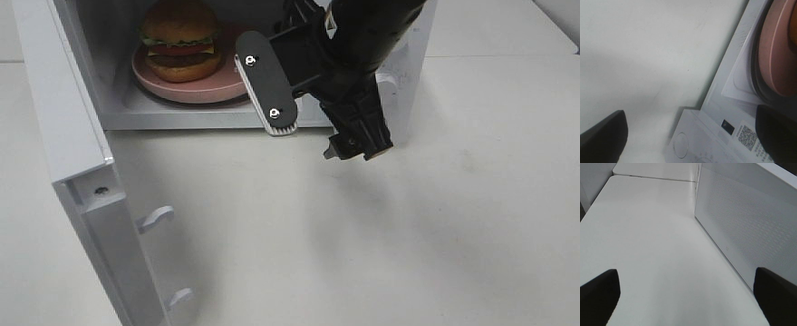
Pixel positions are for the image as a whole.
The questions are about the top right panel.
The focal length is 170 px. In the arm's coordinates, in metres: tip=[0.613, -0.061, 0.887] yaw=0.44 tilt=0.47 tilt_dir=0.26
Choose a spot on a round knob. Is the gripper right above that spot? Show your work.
Round knob: pixel (680, 145)
Where the gripper would land: (642, 60)
Gap right in the image ≈ 0.031 m
Gap up in the image ≈ -0.118 m
Image right, in the arm's axes = (cos(yaw), sin(yaw)) = (cos(0.44), sin(0.44)) = (0.905, 0.426)
Image up, in the arm's axes = (-sin(yaw), cos(yaw)) = (-0.426, 0.905)
Move = gap right × image right + gap up × image up = 0.031 × (0.905, 0.426) + (-0.118) × (-0.426, 0.905) = (0.078, -0.094) m
Goal = tip + move = (0.613, -0.061) + (0.078, -0.094) = (0.691, -0.155) m
Distance to move = √(0.078² + (-0.094)²) = 0.122 m
Lined up (within 0.02 m)? 0.122 ≥ 0.02, so no
